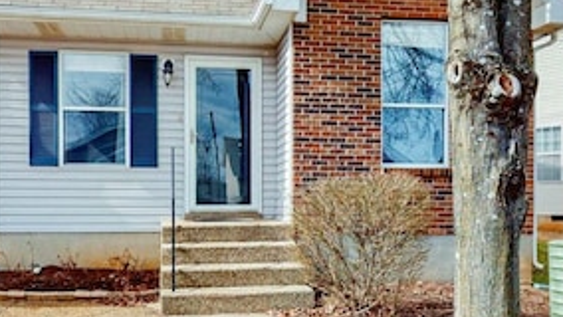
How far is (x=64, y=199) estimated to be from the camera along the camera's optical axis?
26.3 feet

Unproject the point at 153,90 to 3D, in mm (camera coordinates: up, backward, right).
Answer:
(951, -8254, -1778)

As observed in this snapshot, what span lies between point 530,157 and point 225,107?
4123 mm

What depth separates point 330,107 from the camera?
755 cm

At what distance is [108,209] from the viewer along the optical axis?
815 centimetres

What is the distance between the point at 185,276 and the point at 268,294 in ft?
2.98

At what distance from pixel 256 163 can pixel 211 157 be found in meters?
0.65

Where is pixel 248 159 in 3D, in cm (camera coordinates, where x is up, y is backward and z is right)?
(0, -866, -48)

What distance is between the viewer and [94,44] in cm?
808

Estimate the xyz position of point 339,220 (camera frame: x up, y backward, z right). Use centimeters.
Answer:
(-58, -585, 54)

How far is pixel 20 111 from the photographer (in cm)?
787

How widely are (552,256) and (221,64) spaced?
15.7ft

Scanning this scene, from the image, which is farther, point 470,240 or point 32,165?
point 32,165

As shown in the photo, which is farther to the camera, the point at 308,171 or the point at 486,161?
the point at 308,171

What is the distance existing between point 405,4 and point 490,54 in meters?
4.08

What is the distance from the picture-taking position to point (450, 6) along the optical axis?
4.06 meters

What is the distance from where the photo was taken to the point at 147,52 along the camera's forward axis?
324 inches

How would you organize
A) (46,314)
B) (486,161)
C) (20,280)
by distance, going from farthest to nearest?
(20,280), (46,314), (486,161)

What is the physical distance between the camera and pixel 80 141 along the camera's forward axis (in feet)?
26.6

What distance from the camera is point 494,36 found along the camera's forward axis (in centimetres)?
390

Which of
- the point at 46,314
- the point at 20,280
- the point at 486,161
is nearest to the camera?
the point at 486,161

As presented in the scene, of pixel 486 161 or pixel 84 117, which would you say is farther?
pixel 84 117

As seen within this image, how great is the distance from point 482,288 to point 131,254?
5393 millimetres
